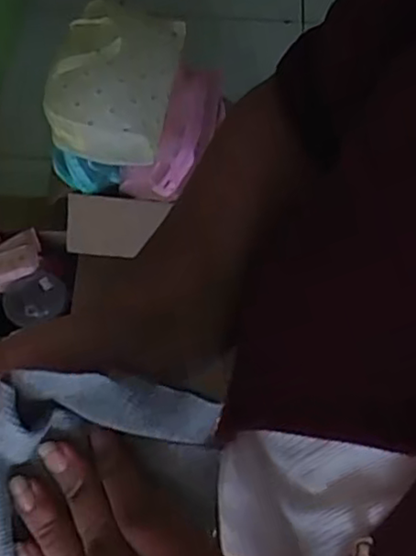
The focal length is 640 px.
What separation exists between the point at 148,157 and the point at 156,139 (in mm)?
25

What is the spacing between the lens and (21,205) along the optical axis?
3.554 ft

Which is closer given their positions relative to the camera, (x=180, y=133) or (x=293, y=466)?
(x=293, y=466)

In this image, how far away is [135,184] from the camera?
0.892 m

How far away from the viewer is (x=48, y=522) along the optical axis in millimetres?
284

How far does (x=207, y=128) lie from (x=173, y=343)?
58.6 cm

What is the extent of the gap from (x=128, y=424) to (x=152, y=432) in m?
0.011

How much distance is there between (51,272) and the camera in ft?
3.183

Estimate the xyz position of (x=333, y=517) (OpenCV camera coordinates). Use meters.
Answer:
(0.048, 0.091, 0.254)

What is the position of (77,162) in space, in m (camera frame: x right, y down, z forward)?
(-0.180, -0.159, 0.884)

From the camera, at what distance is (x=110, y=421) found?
11.44 inches

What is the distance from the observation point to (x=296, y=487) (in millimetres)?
273

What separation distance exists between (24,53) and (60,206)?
96.3 centimetres

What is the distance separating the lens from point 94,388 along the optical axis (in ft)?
0.951

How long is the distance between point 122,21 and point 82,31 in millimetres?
54

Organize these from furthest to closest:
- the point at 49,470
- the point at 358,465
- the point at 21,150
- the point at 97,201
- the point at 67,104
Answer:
the point at 21,150
the point at 97,201
the point at 67,104
the point at 49,470
the point at 358,465

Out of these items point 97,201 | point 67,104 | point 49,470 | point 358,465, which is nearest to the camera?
point 358,465

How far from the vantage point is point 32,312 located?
925 mm

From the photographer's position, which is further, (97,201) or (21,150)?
(21,150)

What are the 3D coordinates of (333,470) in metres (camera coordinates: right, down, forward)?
(0.049, 0.075, 0.258)

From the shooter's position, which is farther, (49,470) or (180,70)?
(180,70)

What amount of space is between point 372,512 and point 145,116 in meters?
0.632

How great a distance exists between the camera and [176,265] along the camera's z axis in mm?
353
